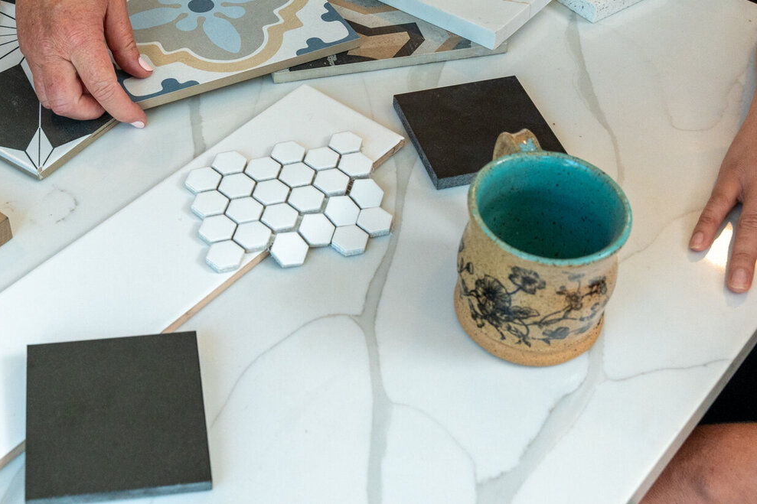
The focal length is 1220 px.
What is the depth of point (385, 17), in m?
0.931
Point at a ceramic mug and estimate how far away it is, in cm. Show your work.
Position in the image: (538, 253)
Opposite edges: (526, 363), (549, 152)
Size in pixels = √((549 − 526)² + (363 − 152)²) = 212 px
Real size ≈ 12.1 cm
Depth = focal length × real size / size in pixels = 1220 × 12.1 / 212 = 69.6 cm
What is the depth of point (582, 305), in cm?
67.2
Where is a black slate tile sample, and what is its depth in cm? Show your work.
Position in the image: (467, 125)
Opposite edges: (408, 134), (542, 115)
Size in pixels = √((542 − 408)² + (134 − 115)²) = 135 px
Real size ≈ 9.2 cm
Depth = focal length × real size / size in pixels = 1220 × 9.2 / 135 = 83.1 cm
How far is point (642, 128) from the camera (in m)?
0.850
